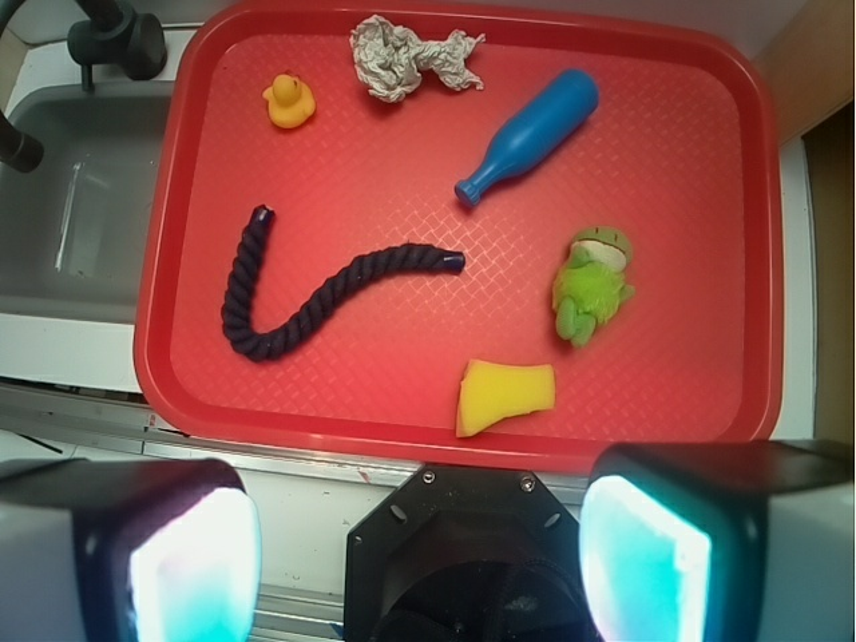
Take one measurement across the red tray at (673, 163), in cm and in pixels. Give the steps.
Physical span: about 41.9 cm
Opposite edges: (154, 209), (781, 261)
Span in pixels = sqrt((781 - 154)^2 + (261 - 209)^2) = 629 px
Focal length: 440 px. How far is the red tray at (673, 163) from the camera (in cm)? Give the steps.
Distance from the camera = focal length * physical span / span in pixels = 440 * 41.9 / 629 = 29.3 cm
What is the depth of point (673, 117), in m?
0.298
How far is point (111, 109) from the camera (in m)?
0.327
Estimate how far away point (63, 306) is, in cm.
30.8
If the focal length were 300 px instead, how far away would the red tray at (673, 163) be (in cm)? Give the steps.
Distance from the camera = focal length * physical span / span in pixels = 300 * 41.9 / 629 = 20.0 cm
